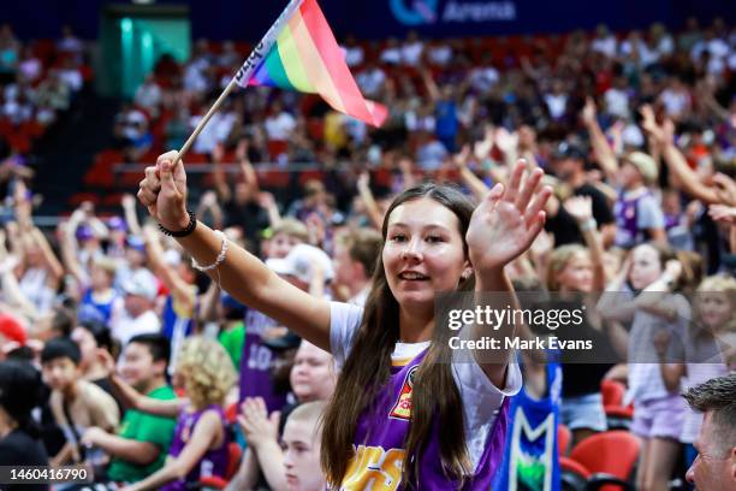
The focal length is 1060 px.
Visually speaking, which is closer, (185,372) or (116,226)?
(185,372)

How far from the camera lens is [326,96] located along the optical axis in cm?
297

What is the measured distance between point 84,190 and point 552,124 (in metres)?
8.18

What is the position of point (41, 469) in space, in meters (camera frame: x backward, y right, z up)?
(-4.13, -1.27, -0.87)

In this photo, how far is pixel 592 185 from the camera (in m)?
7.29

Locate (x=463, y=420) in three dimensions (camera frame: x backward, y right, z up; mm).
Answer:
(-2334, 210, -384)

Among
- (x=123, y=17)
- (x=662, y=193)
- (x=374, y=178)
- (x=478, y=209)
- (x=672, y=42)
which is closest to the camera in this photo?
(x=478, y=209)

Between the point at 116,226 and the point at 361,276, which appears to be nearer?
the point at 361,276

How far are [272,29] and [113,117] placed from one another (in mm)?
18998

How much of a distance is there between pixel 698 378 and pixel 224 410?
2.15 meters

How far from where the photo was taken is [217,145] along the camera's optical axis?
16672 mm

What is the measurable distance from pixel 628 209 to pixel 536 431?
14.6 ft

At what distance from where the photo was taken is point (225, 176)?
1467 centimetres

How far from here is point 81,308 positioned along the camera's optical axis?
28.7ft

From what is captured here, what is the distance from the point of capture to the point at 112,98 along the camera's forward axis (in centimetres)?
2202

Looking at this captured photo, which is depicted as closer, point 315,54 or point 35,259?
point 315,54

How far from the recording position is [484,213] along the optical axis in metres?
2.13

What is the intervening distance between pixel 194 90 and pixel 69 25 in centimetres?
439

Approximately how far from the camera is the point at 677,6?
64.0ft

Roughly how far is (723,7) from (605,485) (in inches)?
651

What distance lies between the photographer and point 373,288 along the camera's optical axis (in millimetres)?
2695

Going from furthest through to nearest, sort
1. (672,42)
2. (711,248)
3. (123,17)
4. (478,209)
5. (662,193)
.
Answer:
(123,17) → (672,42) → (662,193) → (711,248) → (478,209)

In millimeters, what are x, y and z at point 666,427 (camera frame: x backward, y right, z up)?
(-4820, 1355, -826)
